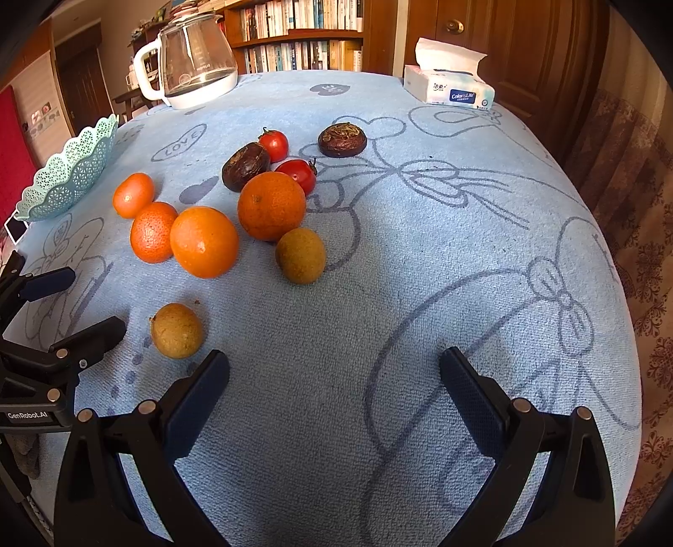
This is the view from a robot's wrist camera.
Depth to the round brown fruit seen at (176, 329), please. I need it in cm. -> Approximately 9.7cm
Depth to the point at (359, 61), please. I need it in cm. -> Approximately 76.0cm
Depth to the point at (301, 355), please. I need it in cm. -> Approximately 11.1cm
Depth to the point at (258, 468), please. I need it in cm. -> Approximately 8.0cm
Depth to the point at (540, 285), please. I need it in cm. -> Approximately 12.9cm
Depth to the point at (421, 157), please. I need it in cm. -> Approximately 20.1cm
